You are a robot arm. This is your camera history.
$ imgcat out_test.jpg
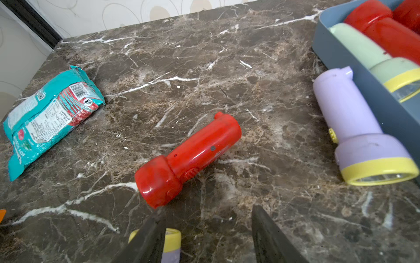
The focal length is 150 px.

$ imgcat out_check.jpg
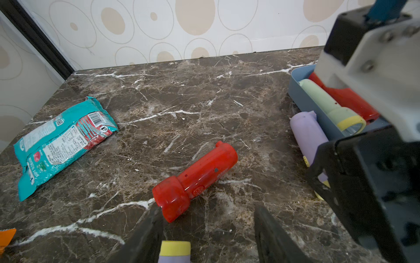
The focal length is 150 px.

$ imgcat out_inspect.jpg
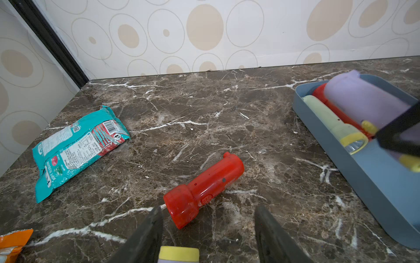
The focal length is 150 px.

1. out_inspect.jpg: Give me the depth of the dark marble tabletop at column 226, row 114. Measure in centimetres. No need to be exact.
34 centimeters
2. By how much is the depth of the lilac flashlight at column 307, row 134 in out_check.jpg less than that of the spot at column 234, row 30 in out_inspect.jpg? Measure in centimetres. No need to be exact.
21 centimeters
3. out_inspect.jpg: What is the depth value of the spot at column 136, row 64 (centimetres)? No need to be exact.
49 centimeters
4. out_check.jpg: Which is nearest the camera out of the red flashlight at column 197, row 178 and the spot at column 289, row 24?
the red flashlight at column 197, row 178
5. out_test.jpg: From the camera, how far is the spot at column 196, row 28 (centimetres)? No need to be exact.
32 centimeters
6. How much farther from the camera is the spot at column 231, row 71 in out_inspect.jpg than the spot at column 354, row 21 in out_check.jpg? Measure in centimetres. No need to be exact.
35 centimeters
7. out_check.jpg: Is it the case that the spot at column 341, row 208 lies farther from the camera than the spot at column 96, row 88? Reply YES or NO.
NO
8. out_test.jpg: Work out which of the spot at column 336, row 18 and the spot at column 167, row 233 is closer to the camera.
the spot at column 167, row 233
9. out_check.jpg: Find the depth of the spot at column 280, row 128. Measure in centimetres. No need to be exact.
27 centimeters
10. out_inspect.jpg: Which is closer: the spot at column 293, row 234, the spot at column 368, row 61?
the spot at column 293, row 234
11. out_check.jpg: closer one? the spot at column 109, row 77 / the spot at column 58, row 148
the spot at column 58, row 148
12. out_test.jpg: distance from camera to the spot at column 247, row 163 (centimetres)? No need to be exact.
18 centimeters
